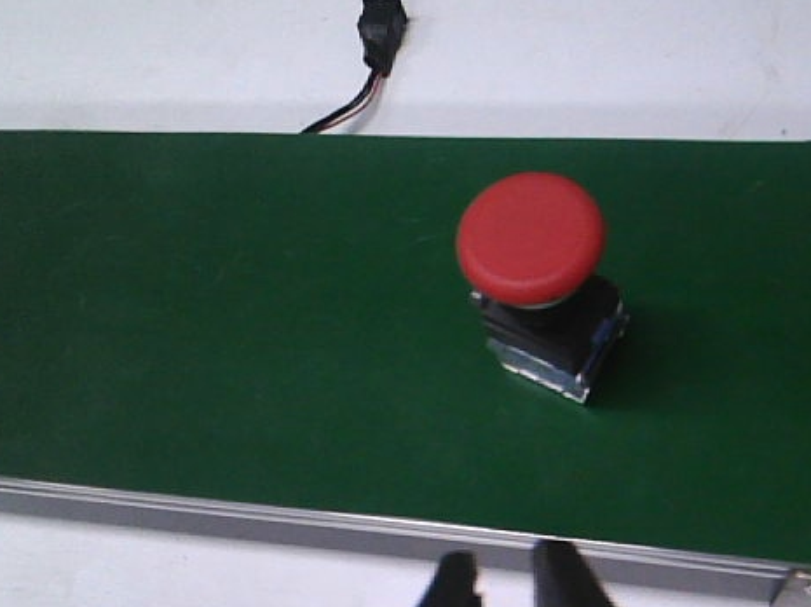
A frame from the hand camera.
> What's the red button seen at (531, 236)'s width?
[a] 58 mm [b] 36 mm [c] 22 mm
[b]
